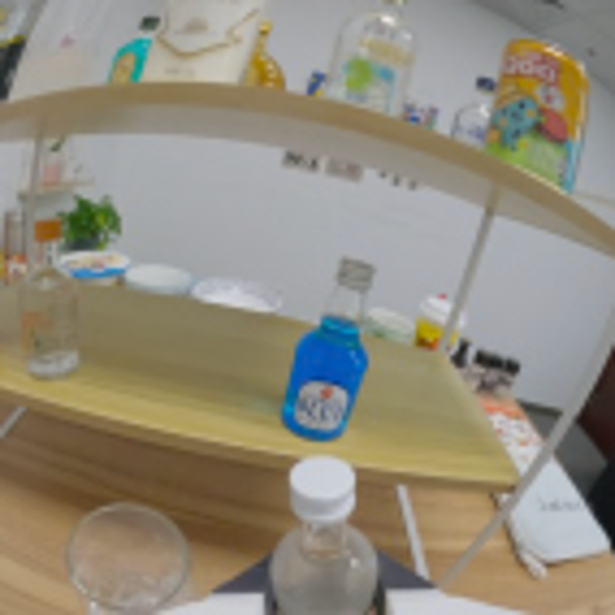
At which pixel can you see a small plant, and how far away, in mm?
(93, 223), 1247 mm

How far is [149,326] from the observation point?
29.2cm

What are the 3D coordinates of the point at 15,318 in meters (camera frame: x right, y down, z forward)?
(-0.252, -0.004, 0.255)

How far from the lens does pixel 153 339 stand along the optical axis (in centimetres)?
27.3

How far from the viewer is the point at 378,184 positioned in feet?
6.206

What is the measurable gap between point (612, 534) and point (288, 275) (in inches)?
86.47

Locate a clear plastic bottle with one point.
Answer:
[322, 565]

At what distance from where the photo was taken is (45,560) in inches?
7.85

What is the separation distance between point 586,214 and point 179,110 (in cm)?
19.5

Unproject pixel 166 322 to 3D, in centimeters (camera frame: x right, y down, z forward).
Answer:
(-11.9, 1.0, 30.5)

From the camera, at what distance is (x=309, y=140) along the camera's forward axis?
215 millimetres

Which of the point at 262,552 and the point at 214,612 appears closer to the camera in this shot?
the point at 214,612

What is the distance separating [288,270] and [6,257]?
1.565 meters

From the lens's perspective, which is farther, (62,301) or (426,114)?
(426,114)

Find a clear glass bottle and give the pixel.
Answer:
(49, 313)

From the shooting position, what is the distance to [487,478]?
20.1 cm

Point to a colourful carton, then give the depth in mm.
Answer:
(543, 106), 142 mm

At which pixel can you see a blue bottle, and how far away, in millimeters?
(326,378), 191 millimeters

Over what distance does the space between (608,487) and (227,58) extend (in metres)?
2.089

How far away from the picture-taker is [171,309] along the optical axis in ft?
1.094

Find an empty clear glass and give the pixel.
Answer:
[127,556]

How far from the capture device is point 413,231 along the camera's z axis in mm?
1974

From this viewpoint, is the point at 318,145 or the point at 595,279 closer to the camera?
the point at 318,145
